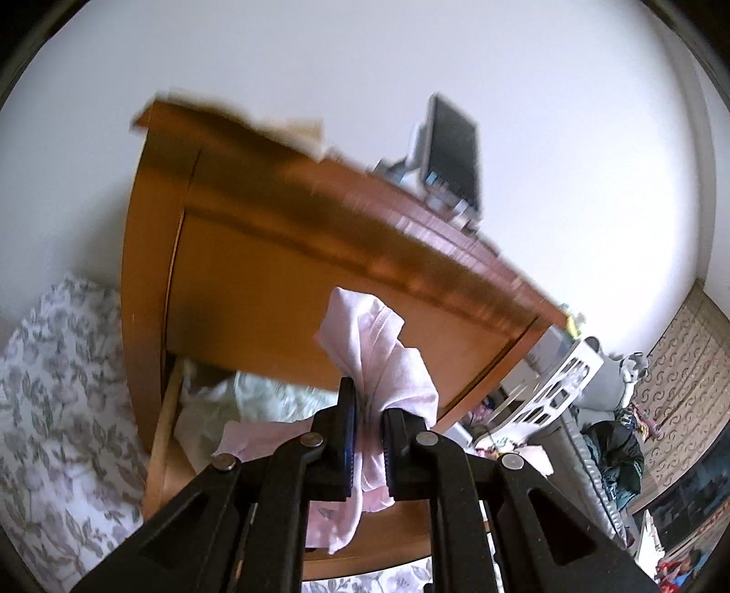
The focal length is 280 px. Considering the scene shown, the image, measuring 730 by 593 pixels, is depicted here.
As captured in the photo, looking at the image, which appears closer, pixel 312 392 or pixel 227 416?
pixel 227 416

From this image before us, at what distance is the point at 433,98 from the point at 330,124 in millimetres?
283

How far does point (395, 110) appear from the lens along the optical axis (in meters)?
0.457

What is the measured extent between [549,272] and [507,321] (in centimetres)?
68.6

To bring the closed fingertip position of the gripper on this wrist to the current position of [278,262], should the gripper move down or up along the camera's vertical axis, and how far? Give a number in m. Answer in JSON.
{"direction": "up", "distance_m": 0.074}

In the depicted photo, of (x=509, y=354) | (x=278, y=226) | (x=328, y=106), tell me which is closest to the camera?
(x=278, y=226)

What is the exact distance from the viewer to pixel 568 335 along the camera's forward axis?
0.642 m

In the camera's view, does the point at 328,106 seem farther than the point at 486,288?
Yes

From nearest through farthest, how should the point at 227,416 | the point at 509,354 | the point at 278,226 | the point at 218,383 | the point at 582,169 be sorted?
the point at 278,226
the point at 227,416
the point at 218,383
the point at 509,354
the point at 582,169

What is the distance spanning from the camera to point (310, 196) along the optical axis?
174 millimetres

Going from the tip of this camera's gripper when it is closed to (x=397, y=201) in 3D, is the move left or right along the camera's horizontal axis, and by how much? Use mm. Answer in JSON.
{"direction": "right", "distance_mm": 22}

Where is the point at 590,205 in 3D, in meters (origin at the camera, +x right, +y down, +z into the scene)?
(0.770, -0.366, 0.664)

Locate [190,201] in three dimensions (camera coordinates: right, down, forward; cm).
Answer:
(-11.8, -7.6, 15.3)

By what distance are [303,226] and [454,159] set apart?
0.547 ft

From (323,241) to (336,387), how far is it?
6.87 inches

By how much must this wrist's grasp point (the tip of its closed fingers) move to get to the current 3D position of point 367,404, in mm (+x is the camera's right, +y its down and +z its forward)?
(2, 3, -19)

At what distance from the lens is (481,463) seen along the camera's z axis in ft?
0.228

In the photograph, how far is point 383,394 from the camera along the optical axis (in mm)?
109

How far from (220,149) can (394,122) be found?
48.4 centimetres

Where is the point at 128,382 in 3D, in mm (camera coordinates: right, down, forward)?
(-269, 79, 229)

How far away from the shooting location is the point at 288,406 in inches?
11.48

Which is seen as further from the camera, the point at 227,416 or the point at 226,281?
the point at 227,416

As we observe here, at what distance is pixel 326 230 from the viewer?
0.193 m

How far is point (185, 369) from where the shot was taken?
27.5 centimetres

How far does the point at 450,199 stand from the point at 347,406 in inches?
7.87

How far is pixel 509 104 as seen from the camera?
463 mm

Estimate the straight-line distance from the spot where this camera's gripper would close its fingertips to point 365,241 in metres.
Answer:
0.116
